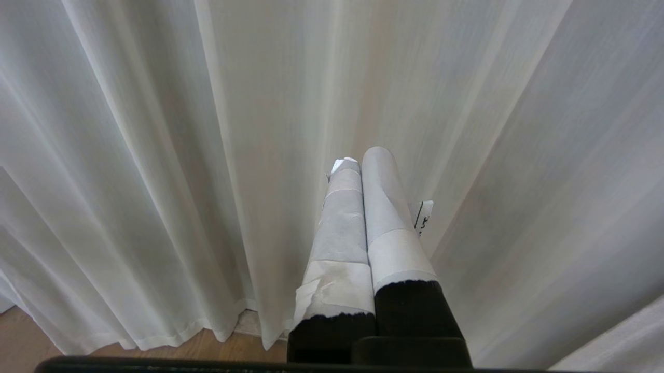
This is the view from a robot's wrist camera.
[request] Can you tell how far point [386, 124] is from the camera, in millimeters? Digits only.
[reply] 424
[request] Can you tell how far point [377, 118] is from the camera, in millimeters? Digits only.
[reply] 416
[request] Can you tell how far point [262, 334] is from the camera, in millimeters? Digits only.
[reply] 926
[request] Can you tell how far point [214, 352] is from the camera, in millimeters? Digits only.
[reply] 1004
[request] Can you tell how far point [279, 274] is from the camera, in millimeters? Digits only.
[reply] 714
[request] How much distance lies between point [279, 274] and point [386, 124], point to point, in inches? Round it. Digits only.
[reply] 17
